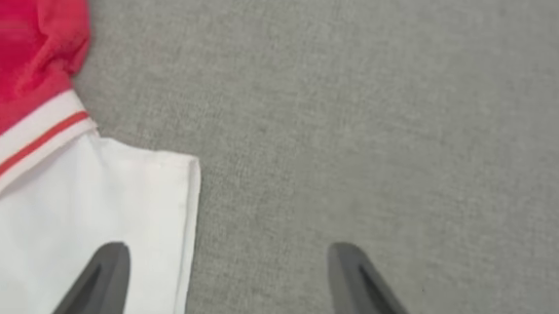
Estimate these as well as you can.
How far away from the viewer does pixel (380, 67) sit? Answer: roughly 26.2 centimetres
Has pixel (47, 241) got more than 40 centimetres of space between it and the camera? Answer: no
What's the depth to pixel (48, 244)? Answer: roughly 17.2 centimetres
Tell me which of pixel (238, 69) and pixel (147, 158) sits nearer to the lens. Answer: pixel (147, 158)
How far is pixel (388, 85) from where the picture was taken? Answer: roughly 25.7 centimetres
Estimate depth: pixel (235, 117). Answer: roughly 22.4 centimetres
